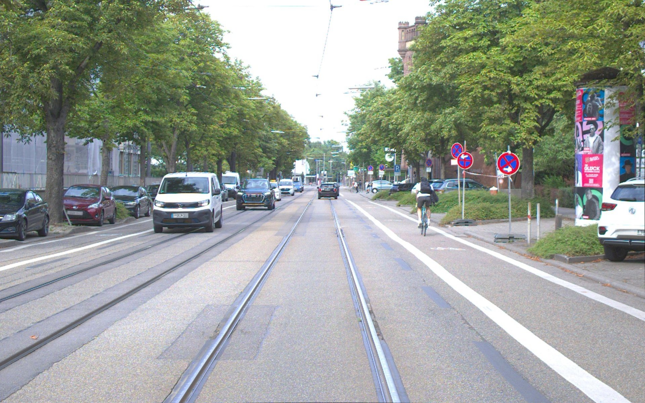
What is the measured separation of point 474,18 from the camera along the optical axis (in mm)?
43784

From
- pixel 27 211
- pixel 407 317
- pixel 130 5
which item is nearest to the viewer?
pixel 407 317

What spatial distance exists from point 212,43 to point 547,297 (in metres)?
52.0

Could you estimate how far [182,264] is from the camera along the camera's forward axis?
20728 millimetres

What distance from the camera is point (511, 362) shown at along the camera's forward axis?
9.75m

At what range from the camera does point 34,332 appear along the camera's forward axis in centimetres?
1133

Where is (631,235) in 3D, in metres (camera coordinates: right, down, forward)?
(5.82, 0.71, 21.55)

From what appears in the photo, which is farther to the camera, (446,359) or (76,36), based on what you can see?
(76,36)

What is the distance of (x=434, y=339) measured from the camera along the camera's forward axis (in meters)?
11.0

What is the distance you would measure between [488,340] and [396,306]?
2897 mm

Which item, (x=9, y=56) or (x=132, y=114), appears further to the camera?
(x=132, y=114)

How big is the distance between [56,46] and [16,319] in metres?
21.5

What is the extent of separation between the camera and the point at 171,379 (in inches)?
344

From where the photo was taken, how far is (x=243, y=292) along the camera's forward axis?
15593 millimetres

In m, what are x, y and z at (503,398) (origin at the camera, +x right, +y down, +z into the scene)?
(1.28, 1.40, 8.05)

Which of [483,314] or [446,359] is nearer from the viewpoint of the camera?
[446,359]

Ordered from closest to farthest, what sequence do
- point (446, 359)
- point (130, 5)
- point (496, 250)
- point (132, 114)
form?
point (446, 359), point (496, 250), point (130, 5), point (132, 114)

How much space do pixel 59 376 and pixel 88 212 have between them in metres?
33.0

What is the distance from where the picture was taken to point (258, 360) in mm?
9779

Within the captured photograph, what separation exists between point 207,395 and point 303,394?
0.68 metres

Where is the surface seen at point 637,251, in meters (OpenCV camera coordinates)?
(6.17, 1.05, 22.40)

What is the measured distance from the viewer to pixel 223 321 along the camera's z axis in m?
12.4

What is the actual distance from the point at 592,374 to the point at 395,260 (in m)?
12.9
